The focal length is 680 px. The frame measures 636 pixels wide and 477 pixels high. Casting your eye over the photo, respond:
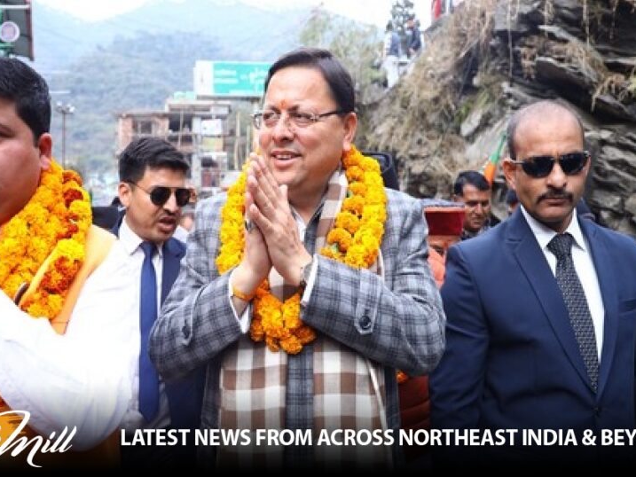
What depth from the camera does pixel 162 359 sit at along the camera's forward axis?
2.16 metres

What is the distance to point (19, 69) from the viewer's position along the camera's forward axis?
198 centimetres

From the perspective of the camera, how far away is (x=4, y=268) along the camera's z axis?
1.95 metres

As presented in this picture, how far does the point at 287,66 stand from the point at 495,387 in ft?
4.65

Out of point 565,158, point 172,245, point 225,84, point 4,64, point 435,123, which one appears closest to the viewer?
point 4,64

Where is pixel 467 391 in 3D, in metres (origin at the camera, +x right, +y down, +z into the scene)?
(0.56, 0.57, 2.57)

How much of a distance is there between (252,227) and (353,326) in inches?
17.0

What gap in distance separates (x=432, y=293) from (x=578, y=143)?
3.39 ft

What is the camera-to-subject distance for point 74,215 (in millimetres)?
2155

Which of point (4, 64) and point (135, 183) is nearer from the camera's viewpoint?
point (4, 64)

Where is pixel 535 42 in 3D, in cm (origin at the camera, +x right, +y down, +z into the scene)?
(348, -315, 1107)

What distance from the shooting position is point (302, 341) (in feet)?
7.04

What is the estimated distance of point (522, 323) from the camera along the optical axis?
258 centimetres

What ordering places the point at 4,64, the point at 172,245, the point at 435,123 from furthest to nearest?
the point at 435,123 → the point at 172,245 → the point at 4,64

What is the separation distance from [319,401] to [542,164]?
139cm

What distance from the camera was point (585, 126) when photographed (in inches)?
398

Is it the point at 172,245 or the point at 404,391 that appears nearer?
the point at 404,391

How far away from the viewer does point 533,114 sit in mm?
2898

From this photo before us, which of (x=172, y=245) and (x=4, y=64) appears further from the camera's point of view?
(x=172, y=245)

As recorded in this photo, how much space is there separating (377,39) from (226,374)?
1808 centimetres

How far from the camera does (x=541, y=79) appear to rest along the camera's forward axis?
36.9 ft

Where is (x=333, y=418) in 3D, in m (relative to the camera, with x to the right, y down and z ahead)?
(0.05, 0.56, 2.12)

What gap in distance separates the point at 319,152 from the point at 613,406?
4.69ft
